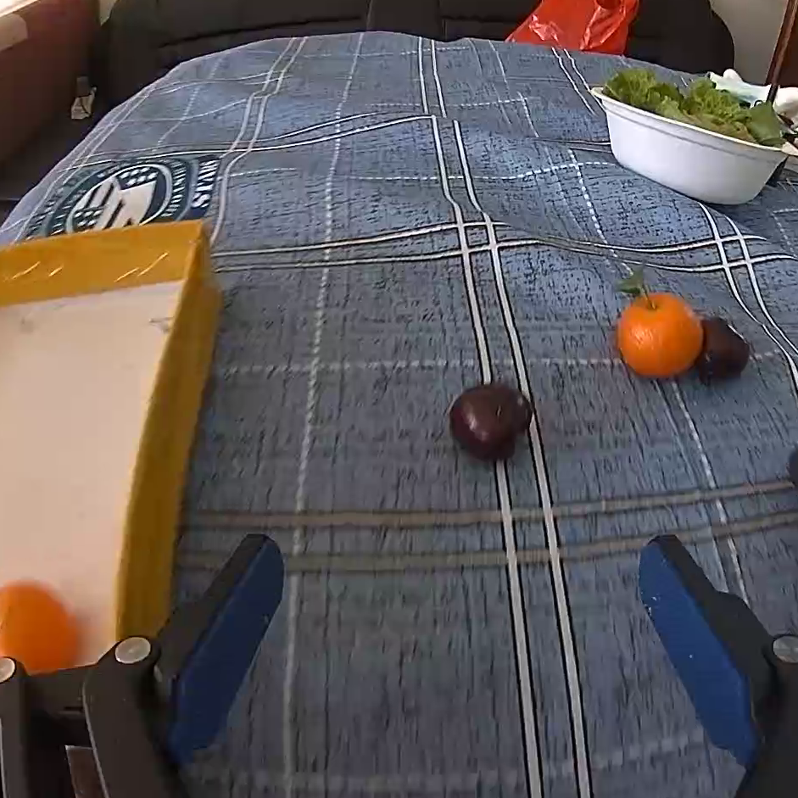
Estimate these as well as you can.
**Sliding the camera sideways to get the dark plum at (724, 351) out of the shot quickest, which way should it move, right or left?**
left

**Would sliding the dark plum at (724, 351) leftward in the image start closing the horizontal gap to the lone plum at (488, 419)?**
yes

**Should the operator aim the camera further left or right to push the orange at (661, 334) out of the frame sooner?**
left

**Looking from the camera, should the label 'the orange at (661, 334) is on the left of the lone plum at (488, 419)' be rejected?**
yes

